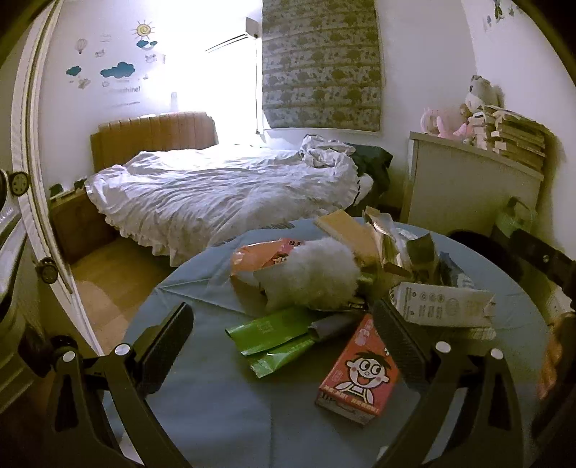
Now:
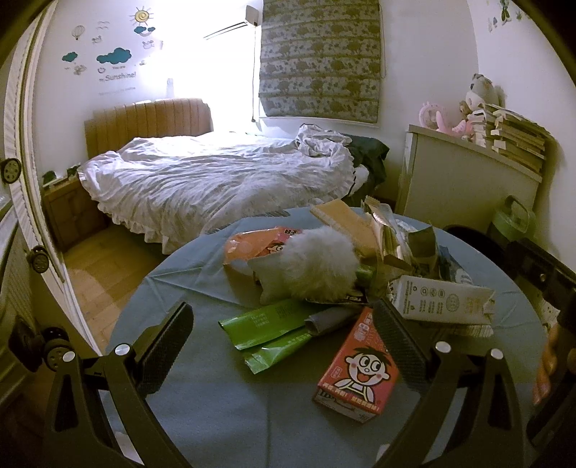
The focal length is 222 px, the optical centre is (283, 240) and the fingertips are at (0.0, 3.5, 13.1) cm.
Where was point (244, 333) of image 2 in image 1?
[250, 340]
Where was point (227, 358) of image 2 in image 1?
[233, 364]
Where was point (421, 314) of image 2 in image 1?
[420, 319]
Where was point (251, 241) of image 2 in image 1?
[257, 252]
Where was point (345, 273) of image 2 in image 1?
[346, 281]
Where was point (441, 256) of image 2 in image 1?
[441, 262]
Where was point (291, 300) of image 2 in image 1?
[294, 309]
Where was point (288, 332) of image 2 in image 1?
[292, 338]
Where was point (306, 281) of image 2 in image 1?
[308, 290]
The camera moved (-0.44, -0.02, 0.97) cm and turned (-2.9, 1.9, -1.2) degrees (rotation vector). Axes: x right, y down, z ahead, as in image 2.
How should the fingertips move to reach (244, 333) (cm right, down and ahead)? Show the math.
Same point in image 1: (250, 340)
Lens distortion: small
Corrected for the turn = (250, 340) rotated by (2.9, -1.9, 1.2) degrees = (241, 327)
Disparity in y = 327 − 333 = -6 px, too small to triangulate
Depth ≈ 16.6 cm
Right of the camera ≈ -3.1 cm
Down from the camera ≈ 7.5 cm
Offset = (right, down, depth) − fingertips = (-3.1, 7.5, 16.6) − (0.0, 3.5, 13.1) = (-3.1, 4.0, 3.5) cm
Would the fingertips close on that exact spot? no
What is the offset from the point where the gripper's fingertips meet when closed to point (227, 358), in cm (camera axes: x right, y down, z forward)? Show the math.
Same point in image 1: (233, 364)
Lens distortion: too large to triangulate
Depth ≈ 16.3 cm
Right of the camera ≈ -4.7 cm
Down from the camera ≈ 9.9 cm
Offset = (right, down, depth) − fingertips = (-4.7, 9.9, 16.3) − (0.0, 3.5, 13.1) = (-4.7, 6.4, 3.2) cm
Would the fingertips close on that exact spot? no
